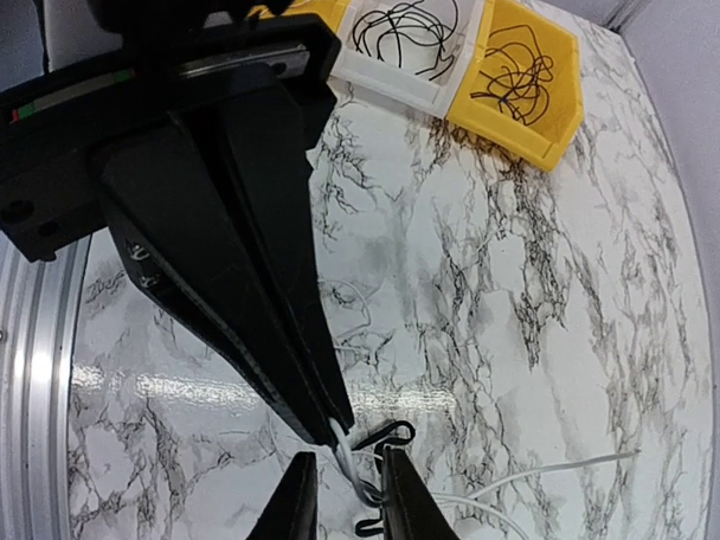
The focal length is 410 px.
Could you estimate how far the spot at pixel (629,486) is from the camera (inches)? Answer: 12.7
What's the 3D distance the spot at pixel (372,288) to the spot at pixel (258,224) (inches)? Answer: 9.6
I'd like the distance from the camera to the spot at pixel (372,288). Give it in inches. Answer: 12.7
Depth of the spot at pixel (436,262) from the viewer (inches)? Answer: 13.4
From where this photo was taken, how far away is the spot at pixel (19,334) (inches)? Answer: 9.9
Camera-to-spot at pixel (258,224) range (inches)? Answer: 3.2
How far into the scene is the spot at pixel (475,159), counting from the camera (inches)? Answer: 15.0
